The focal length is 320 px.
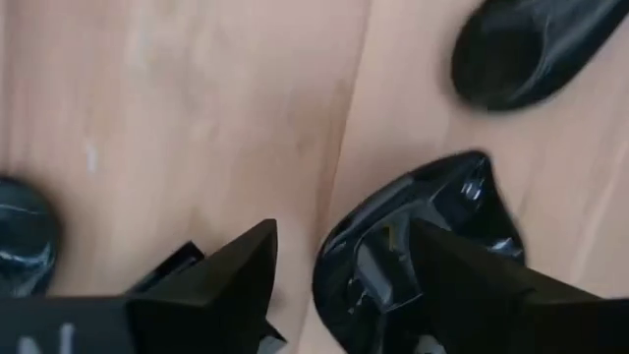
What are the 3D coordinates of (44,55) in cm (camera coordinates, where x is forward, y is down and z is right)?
(12.3, -4.9, -10.7)

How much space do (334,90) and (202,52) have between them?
0.185ft

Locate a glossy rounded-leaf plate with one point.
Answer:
(391, 267)

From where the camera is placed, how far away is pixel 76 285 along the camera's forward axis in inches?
5.59

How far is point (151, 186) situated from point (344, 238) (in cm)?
8.6

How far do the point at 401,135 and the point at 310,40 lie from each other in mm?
57

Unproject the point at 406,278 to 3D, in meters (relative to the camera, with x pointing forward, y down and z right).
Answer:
(0.132, 0.041, 0.037)

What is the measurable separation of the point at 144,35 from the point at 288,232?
10.1 cm

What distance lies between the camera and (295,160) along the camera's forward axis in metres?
0.142

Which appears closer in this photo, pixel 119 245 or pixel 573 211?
pixel 119 245

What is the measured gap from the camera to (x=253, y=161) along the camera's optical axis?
14.0 cm

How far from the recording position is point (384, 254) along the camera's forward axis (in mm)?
129

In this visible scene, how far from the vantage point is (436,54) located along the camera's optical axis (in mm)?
139

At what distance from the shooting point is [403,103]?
0.142m

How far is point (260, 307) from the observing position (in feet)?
0.280

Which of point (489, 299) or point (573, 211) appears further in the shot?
point (573, 211)

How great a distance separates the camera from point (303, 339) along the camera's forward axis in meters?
0.159

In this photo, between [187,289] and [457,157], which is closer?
[187,289]
